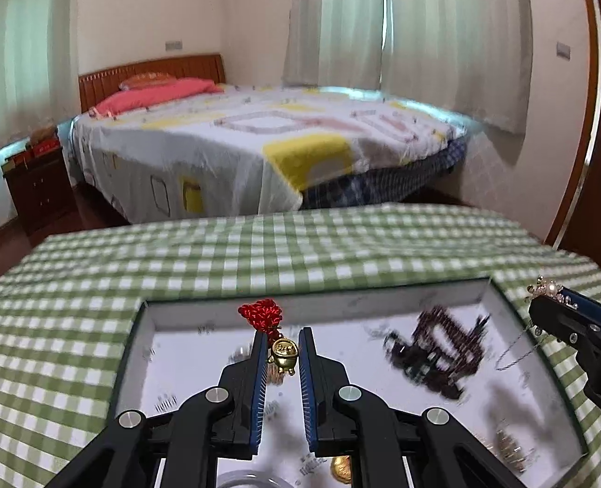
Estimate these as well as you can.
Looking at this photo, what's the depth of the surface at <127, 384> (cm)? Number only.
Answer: 15.0
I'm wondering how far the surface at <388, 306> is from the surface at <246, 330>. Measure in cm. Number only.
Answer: 12.5
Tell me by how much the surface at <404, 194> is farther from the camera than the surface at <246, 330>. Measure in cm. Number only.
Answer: 73.2
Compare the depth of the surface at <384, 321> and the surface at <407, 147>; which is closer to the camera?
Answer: surface at <384, 321>
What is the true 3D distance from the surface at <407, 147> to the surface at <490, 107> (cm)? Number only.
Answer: 86.9
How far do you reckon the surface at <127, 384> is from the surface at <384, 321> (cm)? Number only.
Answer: 21.2
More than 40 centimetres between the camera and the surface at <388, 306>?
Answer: No
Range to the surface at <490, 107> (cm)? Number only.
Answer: 115.2
